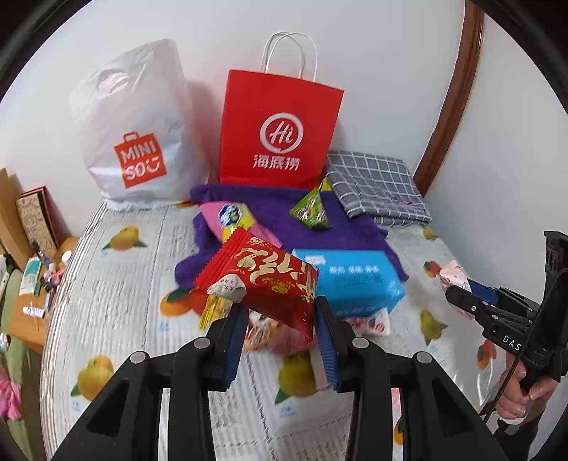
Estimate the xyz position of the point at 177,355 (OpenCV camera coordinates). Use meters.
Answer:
(-0.038, 0.040, 0.067)

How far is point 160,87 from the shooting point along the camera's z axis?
8.82 inches

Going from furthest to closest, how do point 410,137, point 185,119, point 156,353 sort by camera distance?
1. point 410,137
2. point 185,119
3. point 156,353

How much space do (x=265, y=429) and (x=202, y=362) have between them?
17.0 centimetres

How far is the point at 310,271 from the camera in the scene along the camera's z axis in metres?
0.12

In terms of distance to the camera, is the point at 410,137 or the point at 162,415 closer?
the point at 162,415

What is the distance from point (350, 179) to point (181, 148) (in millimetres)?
389

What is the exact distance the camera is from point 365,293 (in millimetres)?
252

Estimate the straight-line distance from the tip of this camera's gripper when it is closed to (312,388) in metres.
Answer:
0.15

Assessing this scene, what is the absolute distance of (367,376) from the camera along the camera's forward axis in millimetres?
59

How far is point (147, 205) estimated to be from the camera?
0.38 metres

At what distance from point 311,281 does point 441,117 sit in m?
0.80

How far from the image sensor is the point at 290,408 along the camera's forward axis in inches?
7.19

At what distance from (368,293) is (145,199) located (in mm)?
420

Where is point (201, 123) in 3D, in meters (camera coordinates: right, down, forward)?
(-0.176, -0.277, 0.412)

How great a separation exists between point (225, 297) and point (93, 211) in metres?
0.49

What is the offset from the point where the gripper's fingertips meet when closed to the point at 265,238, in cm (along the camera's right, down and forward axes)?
(-2.2, -4.7, 20.1)

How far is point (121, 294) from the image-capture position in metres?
0.24

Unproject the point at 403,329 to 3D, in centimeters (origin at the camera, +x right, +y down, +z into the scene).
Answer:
(19.0, 12.9, 28.0)

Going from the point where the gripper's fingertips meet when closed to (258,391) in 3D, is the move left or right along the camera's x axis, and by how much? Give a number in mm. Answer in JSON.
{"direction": "left", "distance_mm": 23}

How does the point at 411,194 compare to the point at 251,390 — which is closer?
the point at 251,390

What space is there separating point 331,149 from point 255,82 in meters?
0.31

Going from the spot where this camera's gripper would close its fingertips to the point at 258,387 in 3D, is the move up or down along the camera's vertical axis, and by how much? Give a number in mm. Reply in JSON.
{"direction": "down", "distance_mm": 116}

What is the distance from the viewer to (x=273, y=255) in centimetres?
11.8

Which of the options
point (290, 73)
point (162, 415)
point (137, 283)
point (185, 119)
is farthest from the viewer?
point (290, 73)

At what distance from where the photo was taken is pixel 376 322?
0.27 m

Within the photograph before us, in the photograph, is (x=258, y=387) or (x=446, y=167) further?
(x=446, y=167)
